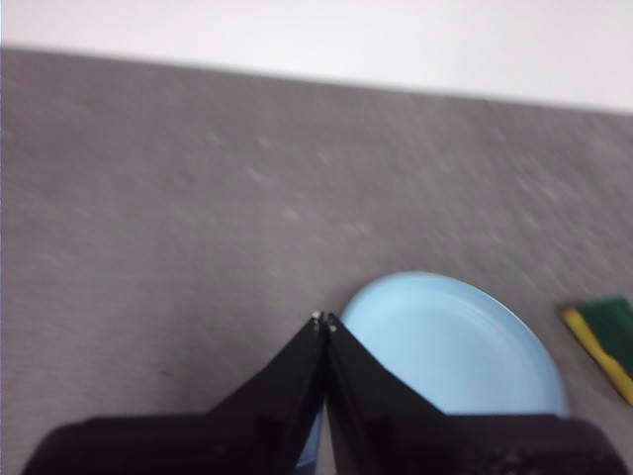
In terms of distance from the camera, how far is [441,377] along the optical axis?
403mm

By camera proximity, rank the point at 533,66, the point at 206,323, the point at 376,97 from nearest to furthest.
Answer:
the point at 206,323, the point at 376,97, the point at 533,66

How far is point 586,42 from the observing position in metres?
0.795

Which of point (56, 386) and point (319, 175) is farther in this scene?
point (319, 175)

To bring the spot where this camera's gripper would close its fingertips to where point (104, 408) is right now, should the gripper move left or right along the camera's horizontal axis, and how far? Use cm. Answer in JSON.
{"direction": "left", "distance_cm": 16.1}

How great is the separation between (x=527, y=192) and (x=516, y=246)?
0.421 ft

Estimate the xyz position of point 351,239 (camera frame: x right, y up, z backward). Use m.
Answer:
(0.031, -0.002, -0.507)

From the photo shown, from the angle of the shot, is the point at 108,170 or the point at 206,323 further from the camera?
the point at 108,170

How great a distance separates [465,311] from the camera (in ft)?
1.499

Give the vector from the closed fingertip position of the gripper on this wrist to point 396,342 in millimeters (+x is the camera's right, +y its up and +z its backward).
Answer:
(67, -70, -283)

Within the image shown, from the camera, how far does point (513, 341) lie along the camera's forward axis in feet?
1.455

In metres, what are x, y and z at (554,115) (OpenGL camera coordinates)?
(0.430, 0.230, -0.844)

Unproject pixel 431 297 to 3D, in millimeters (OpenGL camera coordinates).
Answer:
(108, -60, -452)

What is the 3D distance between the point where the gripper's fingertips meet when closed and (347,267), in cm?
34.5

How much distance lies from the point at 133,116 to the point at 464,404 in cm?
51.0

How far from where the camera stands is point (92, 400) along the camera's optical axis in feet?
1.092

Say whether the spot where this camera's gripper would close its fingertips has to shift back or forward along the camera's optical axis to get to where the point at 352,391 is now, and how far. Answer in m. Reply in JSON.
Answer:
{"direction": "back", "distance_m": 0.047}

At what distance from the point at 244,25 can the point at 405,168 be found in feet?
1.066

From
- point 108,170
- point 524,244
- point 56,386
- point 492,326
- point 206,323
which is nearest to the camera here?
point 56,386

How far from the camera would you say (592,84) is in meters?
0.865

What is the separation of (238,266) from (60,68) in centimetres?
42.0

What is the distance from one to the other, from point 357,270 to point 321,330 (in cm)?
36.2

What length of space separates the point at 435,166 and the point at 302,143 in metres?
0.194

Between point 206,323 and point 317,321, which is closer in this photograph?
point 317,321

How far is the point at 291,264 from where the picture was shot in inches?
18.20

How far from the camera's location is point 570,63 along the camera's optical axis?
823mm

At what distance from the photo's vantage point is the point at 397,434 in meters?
0.054
